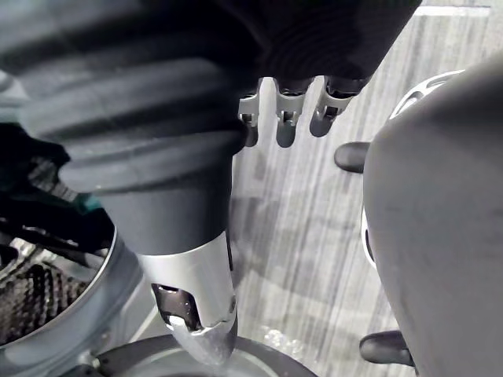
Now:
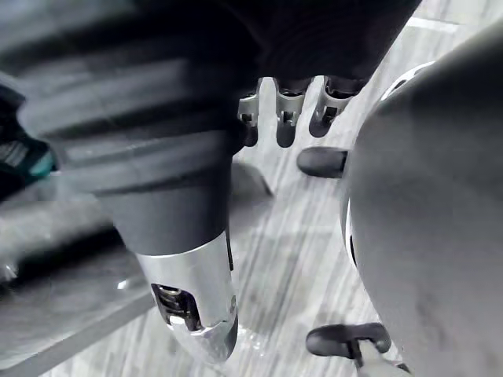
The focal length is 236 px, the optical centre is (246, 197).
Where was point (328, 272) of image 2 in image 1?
[373, 279]
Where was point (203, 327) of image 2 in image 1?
on the gripper
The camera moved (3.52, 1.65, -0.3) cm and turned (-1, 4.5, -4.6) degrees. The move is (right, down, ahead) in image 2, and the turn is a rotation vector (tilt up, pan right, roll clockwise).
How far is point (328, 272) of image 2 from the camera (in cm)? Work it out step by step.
Match in image 1: (373, 279)
Lens distortion: small
With the camera's turn undone = (373, 279) rotated by (1, -4.5, 4.6) degrees = (343, 280)
Disparity in x = 343 - 328 = 15 px
Pixels from centre = 343 - 246 = 97 px
Depth = (focal length × move right - pixels from centre × move ahead) / disparity = (236 × 3.52 - 97 × (-0.3)) / 15 = (830.72 - (-29.1)) / 15 = 859.82 / 15 = 57.3 cm
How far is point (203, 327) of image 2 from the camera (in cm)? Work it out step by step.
Match in image 1: it moves with the camera, so can't triangulate
Estimated depth ≈ 7.7 cm
